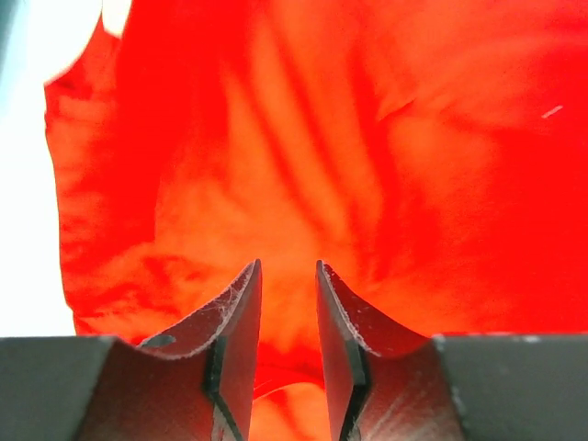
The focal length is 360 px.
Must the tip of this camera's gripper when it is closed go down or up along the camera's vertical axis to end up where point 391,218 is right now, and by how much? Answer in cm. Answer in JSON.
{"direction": "up", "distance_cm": 2.3}

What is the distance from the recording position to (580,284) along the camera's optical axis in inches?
7.94

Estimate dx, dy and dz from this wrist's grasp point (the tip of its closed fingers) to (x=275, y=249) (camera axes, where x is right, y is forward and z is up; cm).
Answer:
(-1.0, 9.4, 0.2)

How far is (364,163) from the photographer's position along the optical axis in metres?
0.224

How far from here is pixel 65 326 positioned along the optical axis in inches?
11.87

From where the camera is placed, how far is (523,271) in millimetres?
209

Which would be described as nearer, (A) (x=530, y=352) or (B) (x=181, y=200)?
(A) (x=530, y=352)

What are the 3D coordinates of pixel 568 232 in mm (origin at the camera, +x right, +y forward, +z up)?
(156, 201, -7)

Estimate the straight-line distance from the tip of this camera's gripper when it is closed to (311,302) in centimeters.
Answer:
10.0

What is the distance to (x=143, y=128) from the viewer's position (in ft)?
0.863

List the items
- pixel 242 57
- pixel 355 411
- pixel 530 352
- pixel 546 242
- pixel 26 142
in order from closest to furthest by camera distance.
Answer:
1. pixel 530 352
2. pixel 355 411
3. pixel 546 242
4. pixel 242 57
5. pixel 26 142

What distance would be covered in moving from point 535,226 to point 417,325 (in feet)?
0.295

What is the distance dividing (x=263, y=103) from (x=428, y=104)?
10.4cm

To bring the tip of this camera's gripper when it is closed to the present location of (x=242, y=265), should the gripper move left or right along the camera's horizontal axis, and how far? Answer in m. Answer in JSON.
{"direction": "left", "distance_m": 0.033}

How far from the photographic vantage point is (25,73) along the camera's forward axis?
0.951 feet

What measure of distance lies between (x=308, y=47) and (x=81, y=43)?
0.181 metres

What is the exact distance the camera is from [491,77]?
203mm

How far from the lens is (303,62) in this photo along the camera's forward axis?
0.229 m

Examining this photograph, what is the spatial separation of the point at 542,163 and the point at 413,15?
0.372ft

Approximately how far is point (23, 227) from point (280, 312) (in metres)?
0.237

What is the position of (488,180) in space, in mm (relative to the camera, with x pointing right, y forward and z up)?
(115, 209, 24)

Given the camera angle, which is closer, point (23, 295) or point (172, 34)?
point (172, 34)

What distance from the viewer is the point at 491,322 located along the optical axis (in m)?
0.215

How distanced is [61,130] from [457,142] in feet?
0.925

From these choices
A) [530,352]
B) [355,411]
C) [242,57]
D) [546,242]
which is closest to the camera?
[530,352]

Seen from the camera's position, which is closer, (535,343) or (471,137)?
(535,343)

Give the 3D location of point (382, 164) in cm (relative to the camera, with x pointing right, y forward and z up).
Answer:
(5.6, 22.2, 3.5)
